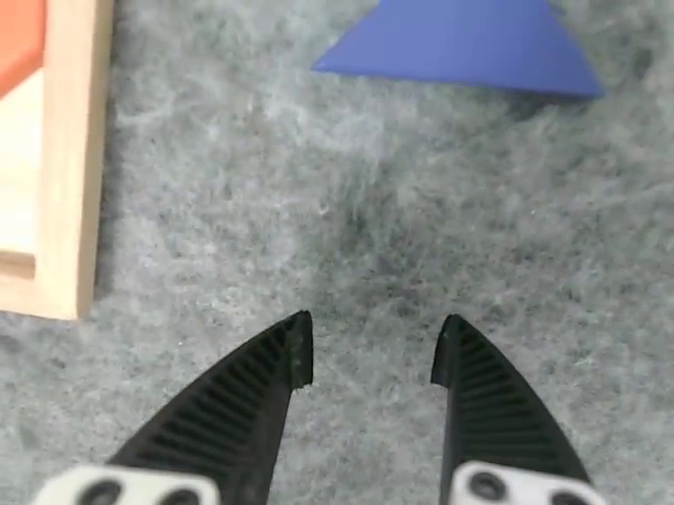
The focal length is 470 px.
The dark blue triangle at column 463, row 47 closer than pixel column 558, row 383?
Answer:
Yes.
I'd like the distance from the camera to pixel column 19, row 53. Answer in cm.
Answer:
10.3cm.
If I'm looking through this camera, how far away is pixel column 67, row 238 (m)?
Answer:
0.114m.
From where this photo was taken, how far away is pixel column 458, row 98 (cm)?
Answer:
11.6cm.
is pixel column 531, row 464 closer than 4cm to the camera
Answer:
No.
